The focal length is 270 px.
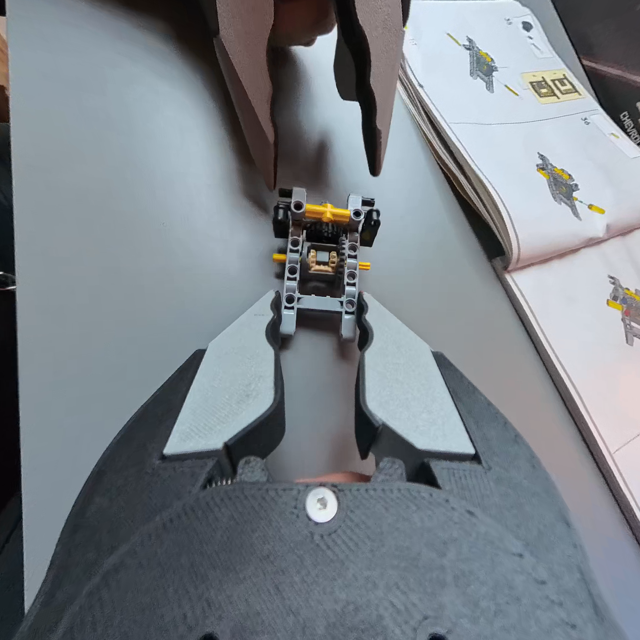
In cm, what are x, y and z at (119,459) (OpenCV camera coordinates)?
(-4.5, 3.1, 6.0)

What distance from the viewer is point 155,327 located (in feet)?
0.452

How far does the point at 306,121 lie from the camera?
0.623ft

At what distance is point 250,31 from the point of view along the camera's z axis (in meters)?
0.118

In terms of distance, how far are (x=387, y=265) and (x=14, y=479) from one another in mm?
267

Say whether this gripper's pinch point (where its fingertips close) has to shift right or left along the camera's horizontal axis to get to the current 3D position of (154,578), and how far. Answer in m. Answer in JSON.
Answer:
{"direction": "left", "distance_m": 0.025}

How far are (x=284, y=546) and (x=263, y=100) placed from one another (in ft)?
0.549

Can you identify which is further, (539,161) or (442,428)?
(539,161)

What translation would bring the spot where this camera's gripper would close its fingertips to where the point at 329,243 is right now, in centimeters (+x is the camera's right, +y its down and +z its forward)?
(0.6, -2.9, -0.3)

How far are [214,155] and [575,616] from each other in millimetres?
222

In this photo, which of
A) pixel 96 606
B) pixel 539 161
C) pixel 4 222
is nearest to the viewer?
pixel 96 606

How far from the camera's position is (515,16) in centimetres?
27.3

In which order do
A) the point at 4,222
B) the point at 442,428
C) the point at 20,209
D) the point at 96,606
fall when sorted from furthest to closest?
1. the point at 4,222
2. the point at 20,209
3. the point at 442,428
4. the point at 96,606

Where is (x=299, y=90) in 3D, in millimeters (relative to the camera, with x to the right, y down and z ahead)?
(-15, -167, 196)

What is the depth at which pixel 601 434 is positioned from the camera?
16.8 cm

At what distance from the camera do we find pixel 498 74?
24.3 cm

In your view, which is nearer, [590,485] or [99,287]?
[99,287]

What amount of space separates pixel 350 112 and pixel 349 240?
0.399 feet

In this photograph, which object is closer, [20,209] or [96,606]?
[96,606]

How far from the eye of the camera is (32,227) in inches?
5.42

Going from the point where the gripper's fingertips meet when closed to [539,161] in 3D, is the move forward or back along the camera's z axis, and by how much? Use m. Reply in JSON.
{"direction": "forward", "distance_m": 0.064}

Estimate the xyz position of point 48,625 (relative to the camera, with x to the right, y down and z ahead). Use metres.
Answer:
(-0.040, 0.045, 0.040)

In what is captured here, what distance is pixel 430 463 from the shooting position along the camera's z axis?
0.061 meters

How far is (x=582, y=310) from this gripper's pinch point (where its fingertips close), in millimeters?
192

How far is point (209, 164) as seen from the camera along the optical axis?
0.548 feet

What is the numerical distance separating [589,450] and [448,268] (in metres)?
0.144

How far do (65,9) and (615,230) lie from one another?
0.417 metres
